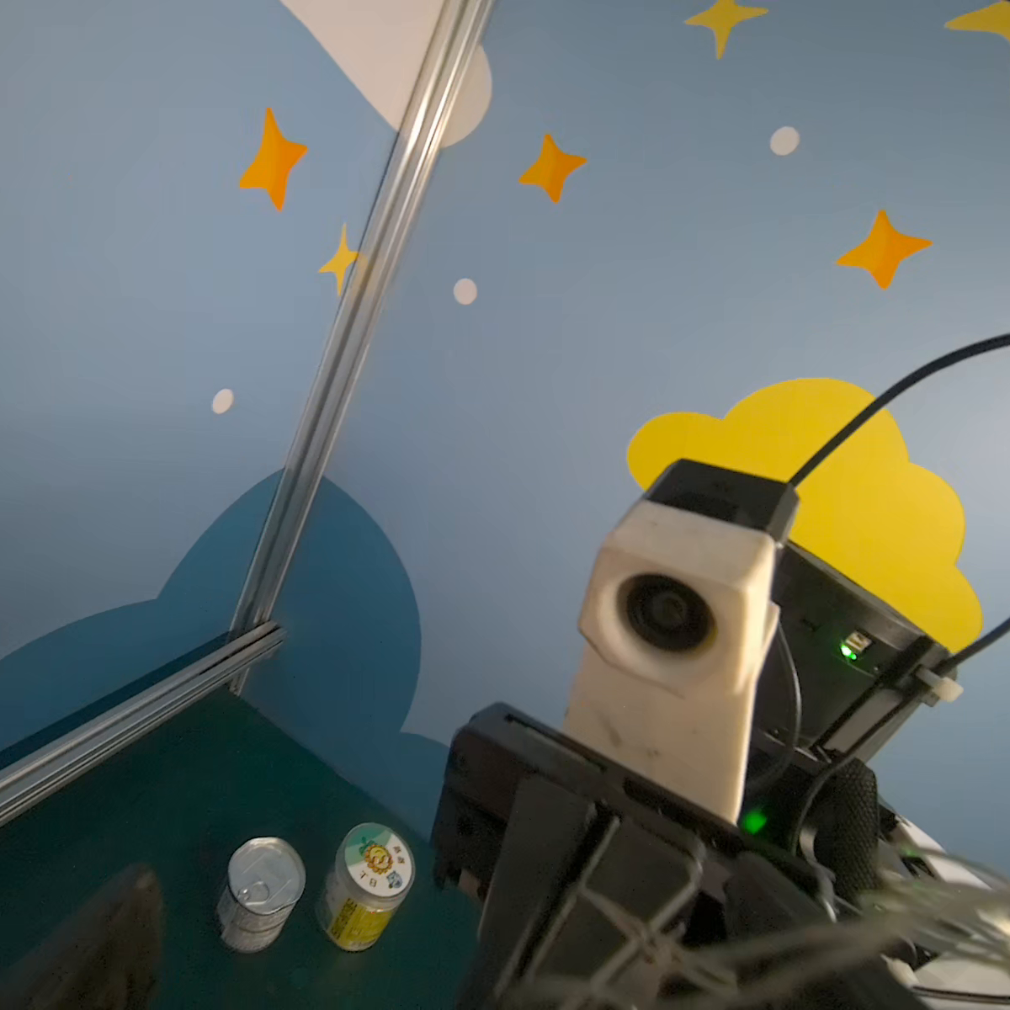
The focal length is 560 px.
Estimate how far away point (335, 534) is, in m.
0.708
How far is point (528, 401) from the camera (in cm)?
59.9
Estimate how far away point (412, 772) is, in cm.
75.2
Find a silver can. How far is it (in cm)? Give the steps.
Location: (262, 892)
Endpoints: (224, 885), (293, 905)
Apparent size = sqrt((293 - 224)^2 + (905 - 885)^2) = 72 px
True size: about 6.6 cm
Depth = focal length * true size / apparent size = 560 * 6.6 / 72 = 51.3 cm
